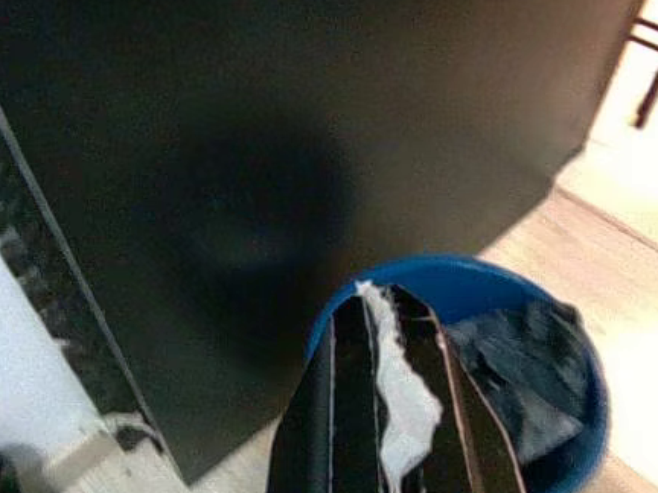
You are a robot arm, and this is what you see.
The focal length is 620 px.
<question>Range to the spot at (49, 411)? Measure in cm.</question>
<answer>About 69.1 cm.</answer>
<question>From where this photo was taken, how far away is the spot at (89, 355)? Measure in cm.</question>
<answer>About 63.2 cm.</answer>
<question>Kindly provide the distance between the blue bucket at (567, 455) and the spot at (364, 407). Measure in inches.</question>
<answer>About 24.2 in.</answer>
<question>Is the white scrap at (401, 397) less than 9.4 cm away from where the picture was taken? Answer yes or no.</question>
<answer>Yes.</answer>
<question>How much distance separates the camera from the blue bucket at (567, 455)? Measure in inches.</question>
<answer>About 24.2 in.</answer>
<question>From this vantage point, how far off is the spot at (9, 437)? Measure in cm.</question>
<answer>About 67.1 cm.</answer>
